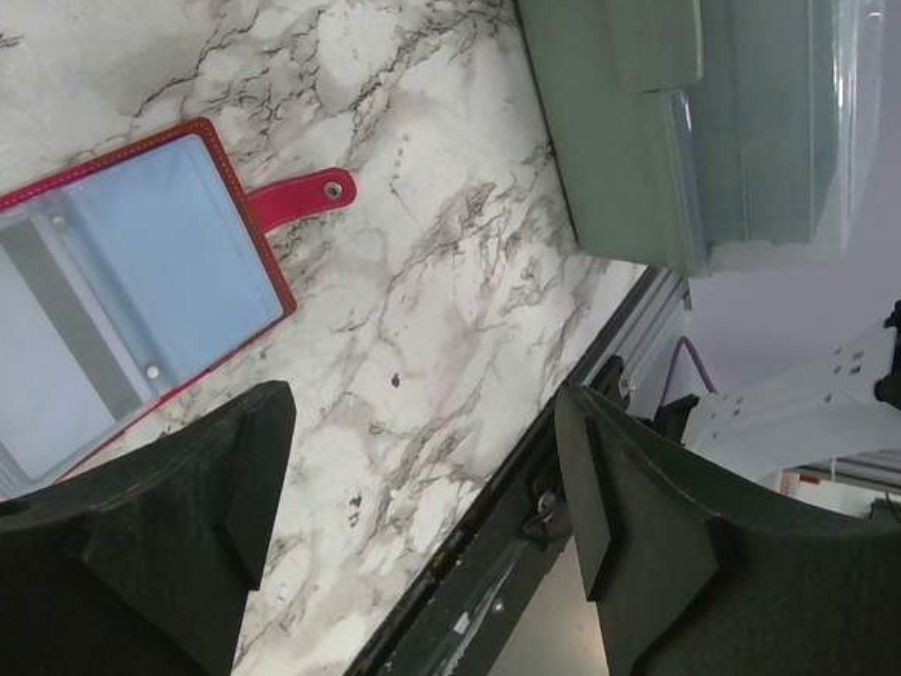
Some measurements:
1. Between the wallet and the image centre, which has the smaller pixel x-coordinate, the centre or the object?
The object
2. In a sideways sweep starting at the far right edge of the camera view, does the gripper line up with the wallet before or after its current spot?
After
